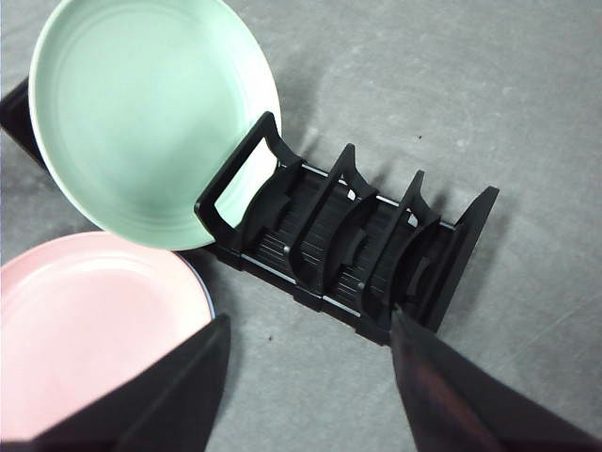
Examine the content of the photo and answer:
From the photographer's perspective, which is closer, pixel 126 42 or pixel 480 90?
pixel 126 42

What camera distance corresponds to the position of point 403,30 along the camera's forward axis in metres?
0.49

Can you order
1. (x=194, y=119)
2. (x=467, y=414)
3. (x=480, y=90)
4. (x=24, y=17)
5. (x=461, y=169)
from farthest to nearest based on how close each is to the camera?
(x=24, y=17)
(x=480, y=90)
(x=461, y=169)
(x=194, y=119)
(x=467, y=414)

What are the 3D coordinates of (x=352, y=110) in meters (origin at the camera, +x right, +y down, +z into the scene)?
(0.046, -0.119, 0.443)

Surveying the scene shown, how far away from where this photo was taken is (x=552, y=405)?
301 mm

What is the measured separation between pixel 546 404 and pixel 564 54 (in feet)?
1.21

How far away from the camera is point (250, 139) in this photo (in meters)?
0.34

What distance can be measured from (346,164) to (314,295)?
105mm

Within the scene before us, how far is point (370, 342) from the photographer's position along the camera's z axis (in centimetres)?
33.0

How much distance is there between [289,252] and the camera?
0.29 meters

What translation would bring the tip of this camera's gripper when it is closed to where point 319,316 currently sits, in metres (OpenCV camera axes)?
(0.008, 0.045, 0.219)

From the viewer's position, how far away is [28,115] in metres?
0.37

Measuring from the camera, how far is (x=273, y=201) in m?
0.37

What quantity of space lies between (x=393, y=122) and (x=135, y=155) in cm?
24.9

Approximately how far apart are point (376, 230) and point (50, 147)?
246 millimetres

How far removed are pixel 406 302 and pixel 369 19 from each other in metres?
0.35

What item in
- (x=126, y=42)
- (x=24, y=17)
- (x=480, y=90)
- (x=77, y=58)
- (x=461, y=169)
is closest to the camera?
(x=77, y=58)

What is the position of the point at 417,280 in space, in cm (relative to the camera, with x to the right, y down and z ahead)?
(8.7, 4.4, 33.8)

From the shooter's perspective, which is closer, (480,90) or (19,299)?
(19,299)

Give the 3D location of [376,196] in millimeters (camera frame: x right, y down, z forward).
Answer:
(59, -24, 366)

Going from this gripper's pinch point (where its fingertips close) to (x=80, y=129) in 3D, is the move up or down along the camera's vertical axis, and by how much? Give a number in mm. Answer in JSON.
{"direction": "up", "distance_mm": 93}

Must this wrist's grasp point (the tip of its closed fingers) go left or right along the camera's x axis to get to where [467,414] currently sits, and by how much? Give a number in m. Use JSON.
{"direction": "right", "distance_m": 0.026}

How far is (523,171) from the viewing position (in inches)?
15.50

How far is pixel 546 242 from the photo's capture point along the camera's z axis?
1.179 ft

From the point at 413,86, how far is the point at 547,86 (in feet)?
0.45

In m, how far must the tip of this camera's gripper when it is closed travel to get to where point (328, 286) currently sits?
0.21

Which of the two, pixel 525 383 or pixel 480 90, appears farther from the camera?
pixel 480 90
